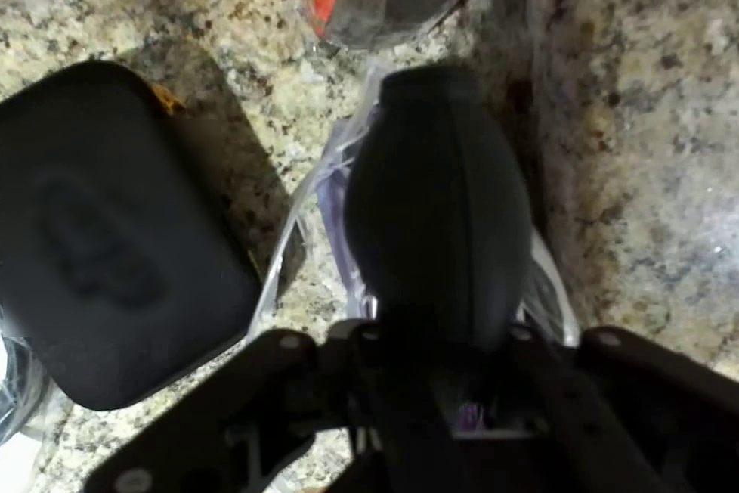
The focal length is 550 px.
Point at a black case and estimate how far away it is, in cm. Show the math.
Pixel: (75, 205)
Endpoints: (13, 97), (179, 375)
Apparent span = sqrt((179 - 13)**2 + (375 - 97)**2) = 324 px
Physical span ~ 13.0 cm
Depth = focal length * physical span / apparent span = 550 * 13.0 / 324 = 22.1 cm
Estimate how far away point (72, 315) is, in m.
0.224
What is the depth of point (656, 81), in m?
0.174
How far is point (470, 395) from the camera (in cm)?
12.7
